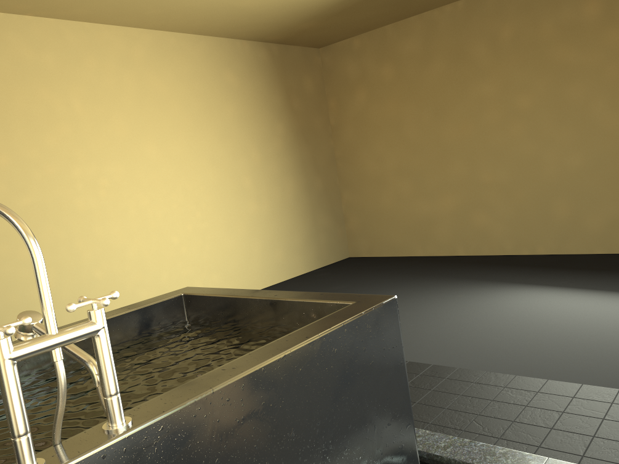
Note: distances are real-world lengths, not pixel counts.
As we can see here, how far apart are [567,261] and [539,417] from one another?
3088 millimetres

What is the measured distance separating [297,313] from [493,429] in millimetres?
1059

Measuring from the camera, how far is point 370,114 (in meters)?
6.47

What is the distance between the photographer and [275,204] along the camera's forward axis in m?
6.09

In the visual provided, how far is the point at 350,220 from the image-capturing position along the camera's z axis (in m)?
6.95

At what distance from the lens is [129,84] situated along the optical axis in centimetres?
477

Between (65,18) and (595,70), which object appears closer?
(65,18)

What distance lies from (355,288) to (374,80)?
259 centimetres

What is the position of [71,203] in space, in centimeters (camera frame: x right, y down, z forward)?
(-190, -23, 435)

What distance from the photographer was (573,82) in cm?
501

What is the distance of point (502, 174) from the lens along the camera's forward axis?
5583mm

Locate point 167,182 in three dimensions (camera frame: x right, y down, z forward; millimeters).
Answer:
(-1308, -461, 5035)

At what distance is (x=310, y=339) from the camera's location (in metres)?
1.38

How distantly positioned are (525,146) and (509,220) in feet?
2.52

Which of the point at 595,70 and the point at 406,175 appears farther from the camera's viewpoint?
the point at 406,175

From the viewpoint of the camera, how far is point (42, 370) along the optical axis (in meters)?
1.83

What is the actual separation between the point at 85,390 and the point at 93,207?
316 cm

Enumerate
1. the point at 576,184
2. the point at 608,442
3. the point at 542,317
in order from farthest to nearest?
the point at 576,184
the point at 542,317
the point at 608,442

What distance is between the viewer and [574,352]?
116 inches

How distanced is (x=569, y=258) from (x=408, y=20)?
302cm

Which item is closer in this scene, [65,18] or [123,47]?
[65,18]

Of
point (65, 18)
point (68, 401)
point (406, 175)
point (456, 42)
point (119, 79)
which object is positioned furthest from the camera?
point (406, 175)

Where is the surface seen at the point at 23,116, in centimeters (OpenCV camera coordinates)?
(-215, -87, 410)
